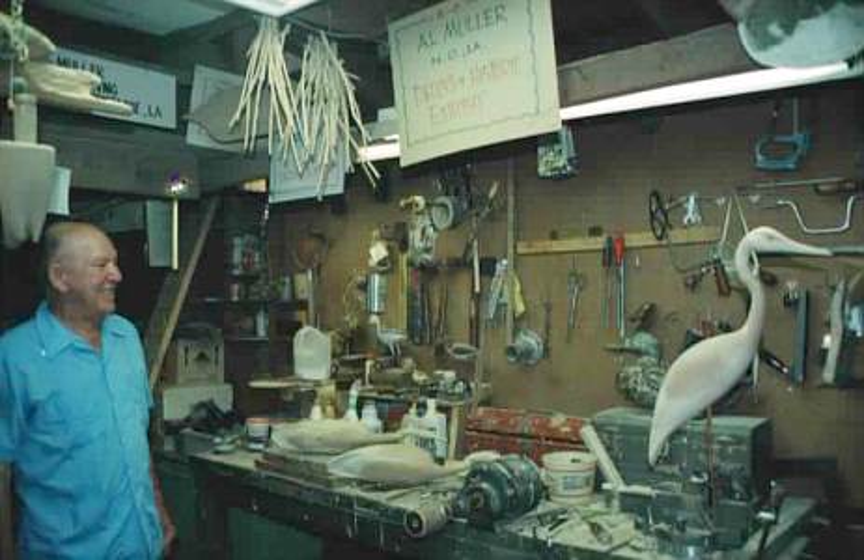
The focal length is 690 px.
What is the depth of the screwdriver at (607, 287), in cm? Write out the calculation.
Edges: (607, 235), (606, 327)
Physical span parallel to the image plane ≈ 33.4 cm
Span in the image = √((607 − 606)² + (327 − 235)²) = 92 px
Depth = focal length × physical span ÷ span in the image = 690 × 33.4 ÷ 92 = 250.5 cm
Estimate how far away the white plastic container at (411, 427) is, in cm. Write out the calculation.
Edges: (413, 402), (410, 444)
Physical span parallel to the image plane ≈ 15.6 cm
Span in the image = √((413 − 410)² + (444 − 402)²) = 42 px
Depth = focal length × physical span ÷ span in the image = 690 × 15.6 ÷ 42 = 256.3 cm
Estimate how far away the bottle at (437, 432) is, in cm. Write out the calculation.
Edges: (434, 398), (436, 458)
Physical span parallel to the image plane ≈ 21.7 cm
Span in the image = √((436 − 434)² + (458 − 398)²) = 60 px
Depth = focal length × physical span ÷ span in the image = 690 × 21.7 ÷ 60 = 249.6 cm
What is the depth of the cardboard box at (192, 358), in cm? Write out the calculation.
Edges: (163, 364), (224, 363)
Physical span parallel to the image plane ≈ 31.7 cm
Span in the image = √((224 − 163)² + (364 − 363)²) = 61 px
Depth = focal length × physical span ÷ span in the image = 690 × 31.7 ÷ 61 = 358.6 cm
